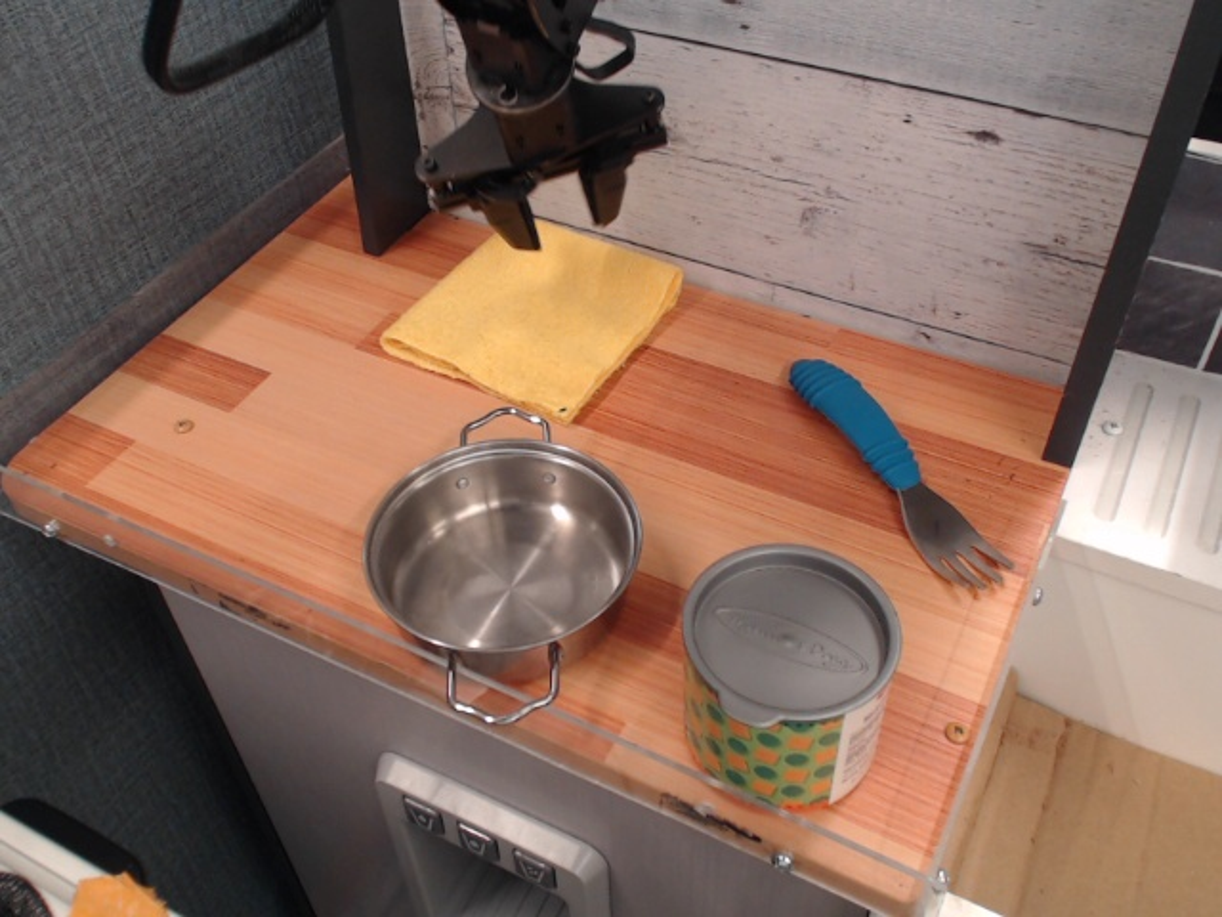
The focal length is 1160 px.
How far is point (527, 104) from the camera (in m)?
0.420
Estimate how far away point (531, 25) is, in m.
0.389
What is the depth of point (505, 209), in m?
0.486
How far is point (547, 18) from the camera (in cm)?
37.8
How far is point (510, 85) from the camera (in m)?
0.420
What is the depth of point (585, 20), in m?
0.411
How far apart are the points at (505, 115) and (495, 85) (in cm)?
1.2
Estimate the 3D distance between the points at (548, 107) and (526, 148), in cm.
3.5
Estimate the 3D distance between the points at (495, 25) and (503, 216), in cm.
11.0
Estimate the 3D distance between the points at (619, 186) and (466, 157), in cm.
6.8
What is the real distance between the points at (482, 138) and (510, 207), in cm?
3.1
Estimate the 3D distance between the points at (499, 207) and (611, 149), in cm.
5.2
